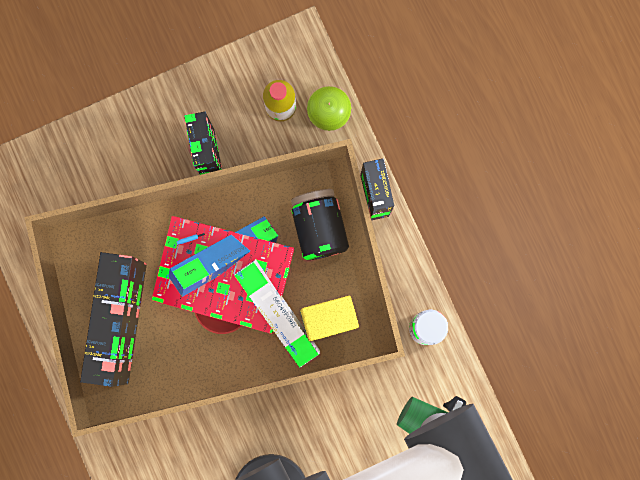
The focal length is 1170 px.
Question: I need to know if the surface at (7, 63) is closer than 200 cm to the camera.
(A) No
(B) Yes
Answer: (A) No

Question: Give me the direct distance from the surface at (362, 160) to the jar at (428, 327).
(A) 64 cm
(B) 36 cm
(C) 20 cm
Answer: (B) 36 cm

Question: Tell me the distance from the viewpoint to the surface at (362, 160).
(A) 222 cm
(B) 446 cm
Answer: (A) 222 cm

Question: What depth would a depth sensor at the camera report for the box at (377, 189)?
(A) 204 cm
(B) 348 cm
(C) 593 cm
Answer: (A) 204 cm

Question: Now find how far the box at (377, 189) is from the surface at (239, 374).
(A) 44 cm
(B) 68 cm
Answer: (A) 44 cm

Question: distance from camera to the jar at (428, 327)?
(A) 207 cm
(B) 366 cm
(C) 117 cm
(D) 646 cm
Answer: (A) 207 cm

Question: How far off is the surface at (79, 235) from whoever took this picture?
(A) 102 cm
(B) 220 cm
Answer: (B) 220 cm

